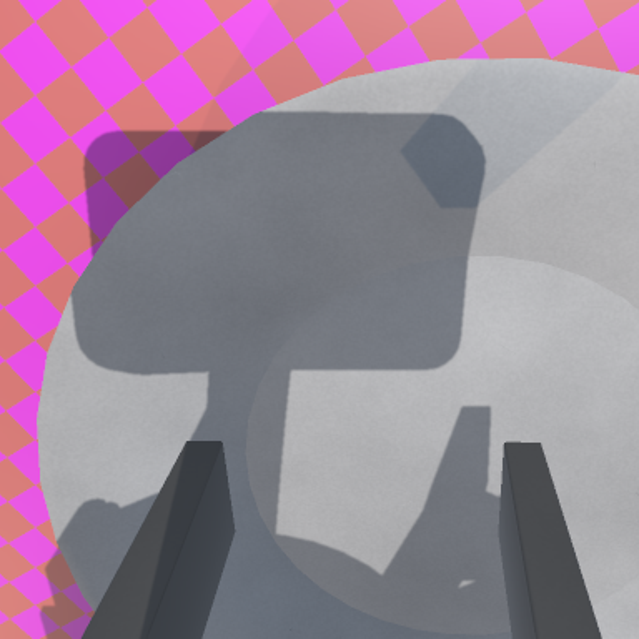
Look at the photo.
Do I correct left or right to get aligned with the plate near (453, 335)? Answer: Right
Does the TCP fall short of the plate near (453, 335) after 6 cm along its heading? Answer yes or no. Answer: No
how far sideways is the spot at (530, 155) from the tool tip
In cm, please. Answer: 3.0 cm to the right
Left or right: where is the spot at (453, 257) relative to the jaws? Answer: Right
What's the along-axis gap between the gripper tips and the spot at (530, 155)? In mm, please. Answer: Around 29 mm
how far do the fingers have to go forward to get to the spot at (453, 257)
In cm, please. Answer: Around 3.8 cm
